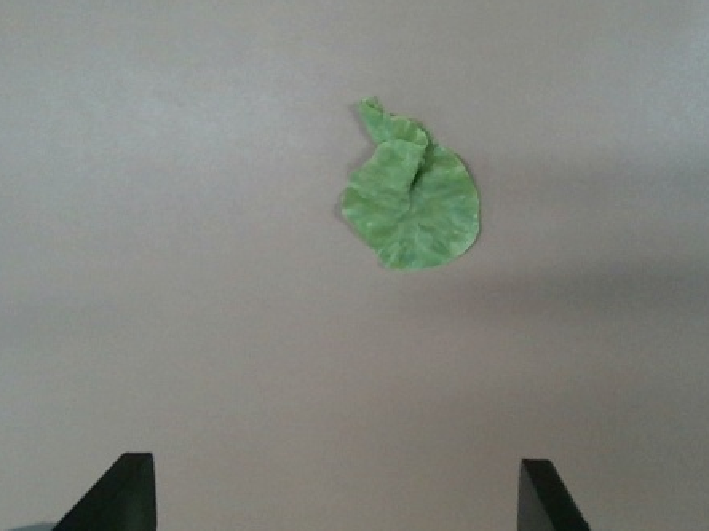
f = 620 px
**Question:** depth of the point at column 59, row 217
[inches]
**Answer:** 21.2 in

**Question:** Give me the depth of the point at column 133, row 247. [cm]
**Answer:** 53.9 cm

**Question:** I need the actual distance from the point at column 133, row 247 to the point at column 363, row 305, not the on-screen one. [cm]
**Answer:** 20.4 cm

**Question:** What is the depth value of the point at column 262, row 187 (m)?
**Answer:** 0.524 m

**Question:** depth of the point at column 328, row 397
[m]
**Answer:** 0.554 m

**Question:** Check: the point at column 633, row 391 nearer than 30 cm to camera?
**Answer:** no

